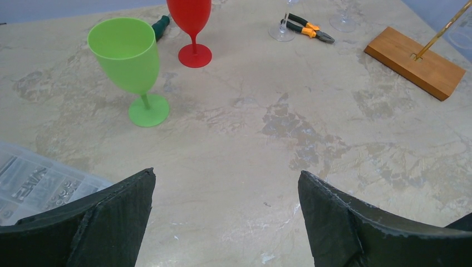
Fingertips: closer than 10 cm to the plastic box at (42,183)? no
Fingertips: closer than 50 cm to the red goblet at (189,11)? yes
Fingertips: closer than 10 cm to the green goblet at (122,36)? no
